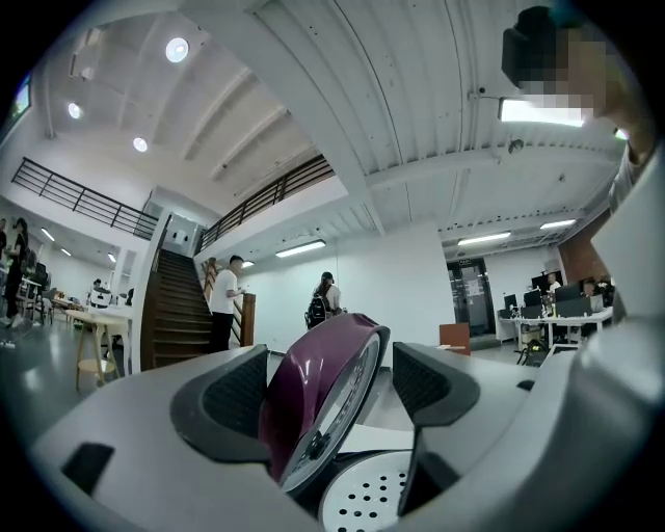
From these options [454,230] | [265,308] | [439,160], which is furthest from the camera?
[265,308]

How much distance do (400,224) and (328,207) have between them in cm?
151.7

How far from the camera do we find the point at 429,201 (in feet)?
7.068

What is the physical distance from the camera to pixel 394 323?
242.3 centimetres

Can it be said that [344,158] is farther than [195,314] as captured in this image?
No

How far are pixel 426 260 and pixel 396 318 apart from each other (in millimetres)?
1100

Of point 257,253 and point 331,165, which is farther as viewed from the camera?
point 257,253

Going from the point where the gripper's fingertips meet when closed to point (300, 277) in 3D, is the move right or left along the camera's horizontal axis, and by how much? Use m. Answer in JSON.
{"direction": "left", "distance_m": 0.735}

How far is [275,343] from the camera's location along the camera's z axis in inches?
135.08

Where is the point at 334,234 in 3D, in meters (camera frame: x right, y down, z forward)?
(0.031, -0.726, 3.260)

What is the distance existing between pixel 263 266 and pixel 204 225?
15.195 feet

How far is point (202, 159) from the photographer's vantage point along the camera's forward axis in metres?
4.291

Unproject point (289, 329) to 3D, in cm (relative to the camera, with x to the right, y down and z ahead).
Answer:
(-97.1, 137.9, 334.8)

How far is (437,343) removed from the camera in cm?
202.6

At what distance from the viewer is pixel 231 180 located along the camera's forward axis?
5.479m

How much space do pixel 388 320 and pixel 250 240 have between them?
2.922m

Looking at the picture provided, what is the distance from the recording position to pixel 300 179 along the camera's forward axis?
2617 millimetres

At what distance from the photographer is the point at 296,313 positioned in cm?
336.4

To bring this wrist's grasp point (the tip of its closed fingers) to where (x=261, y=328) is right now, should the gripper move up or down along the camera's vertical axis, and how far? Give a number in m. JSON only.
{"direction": "down", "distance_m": 1.512}

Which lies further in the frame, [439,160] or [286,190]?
[286,190]

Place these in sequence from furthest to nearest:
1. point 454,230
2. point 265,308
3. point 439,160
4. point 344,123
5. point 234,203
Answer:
1. point 234,203
2. point 265,308
3. point 454,230
4. point 439,160
5. point 344,123

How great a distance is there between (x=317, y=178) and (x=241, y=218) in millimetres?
2204

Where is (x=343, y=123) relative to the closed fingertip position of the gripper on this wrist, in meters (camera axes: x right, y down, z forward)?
(0.094, -1.431, 1.061)

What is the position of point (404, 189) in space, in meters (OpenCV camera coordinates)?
(1.023, -1.126, 1.985)

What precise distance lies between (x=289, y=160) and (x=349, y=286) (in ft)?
16.118

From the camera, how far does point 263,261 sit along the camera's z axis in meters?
4.333

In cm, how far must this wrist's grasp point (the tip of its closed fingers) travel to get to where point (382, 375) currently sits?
258.3
